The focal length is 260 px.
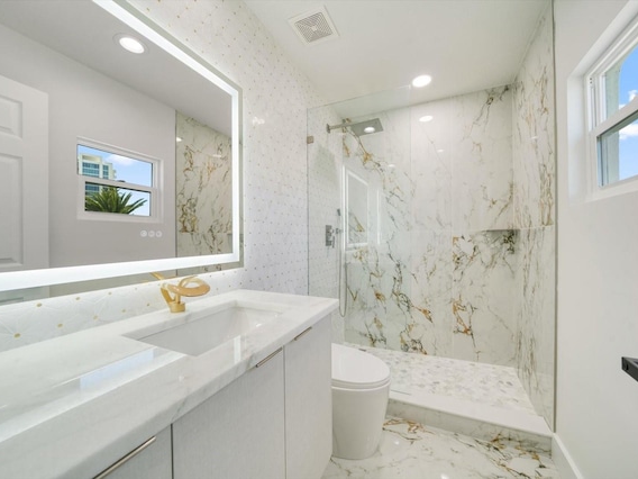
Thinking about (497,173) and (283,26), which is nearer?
(283,26)

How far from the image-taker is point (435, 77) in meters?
2.16

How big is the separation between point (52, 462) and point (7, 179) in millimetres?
750

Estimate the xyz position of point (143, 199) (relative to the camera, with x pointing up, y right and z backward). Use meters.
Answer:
(0.15, -0.67, -1.03)

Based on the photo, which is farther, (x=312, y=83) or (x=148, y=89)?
(x=312, y=83)

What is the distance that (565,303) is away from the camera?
4.19ft

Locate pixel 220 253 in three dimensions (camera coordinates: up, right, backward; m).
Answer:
(-0.07, -0.49, -1.34)

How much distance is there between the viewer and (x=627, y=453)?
0.86 meters

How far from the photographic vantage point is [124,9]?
0.95 m

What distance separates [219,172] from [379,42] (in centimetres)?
142

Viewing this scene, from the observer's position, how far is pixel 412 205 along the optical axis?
8.34 feet

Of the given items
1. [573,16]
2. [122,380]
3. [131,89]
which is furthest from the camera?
[573,16]

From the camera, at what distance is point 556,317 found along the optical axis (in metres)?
1.37

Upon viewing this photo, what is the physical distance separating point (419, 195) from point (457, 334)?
4.55ft

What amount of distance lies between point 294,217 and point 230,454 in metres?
1.52

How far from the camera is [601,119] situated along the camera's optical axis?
1129 millimetres

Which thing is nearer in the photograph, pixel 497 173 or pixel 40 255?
pixel 40 255

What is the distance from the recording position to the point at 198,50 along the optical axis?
1.23 m

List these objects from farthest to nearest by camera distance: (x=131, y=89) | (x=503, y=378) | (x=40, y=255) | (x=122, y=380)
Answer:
(x=503, y=378)
(x=131, y=89)
(x=40, y=255)
(x=122, y=380)

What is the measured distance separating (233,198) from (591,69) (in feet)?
5.96

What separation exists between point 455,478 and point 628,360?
1189 mm

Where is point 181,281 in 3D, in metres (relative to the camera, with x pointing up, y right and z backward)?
(-0.16, -0.52, -1.02)

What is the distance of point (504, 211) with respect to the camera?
2302mm
